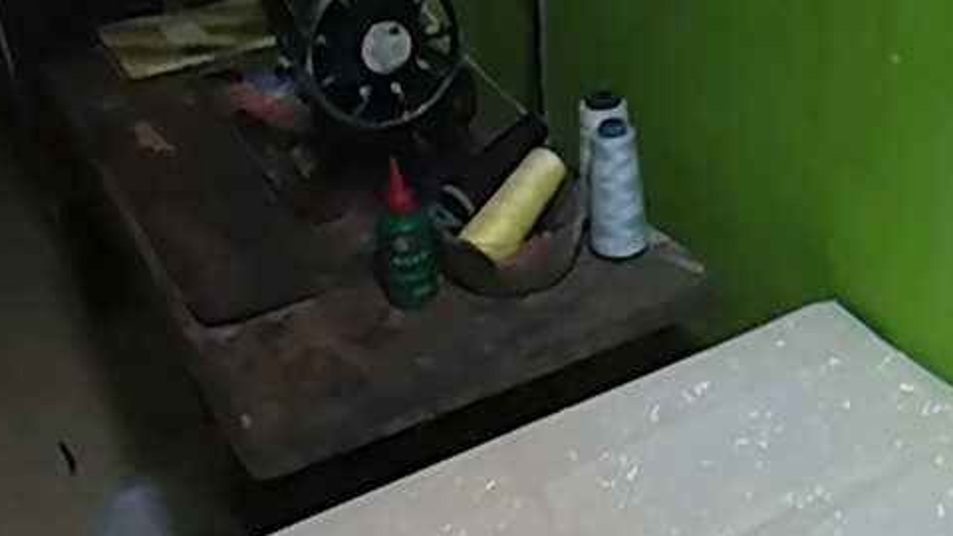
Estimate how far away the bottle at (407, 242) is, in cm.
95.1
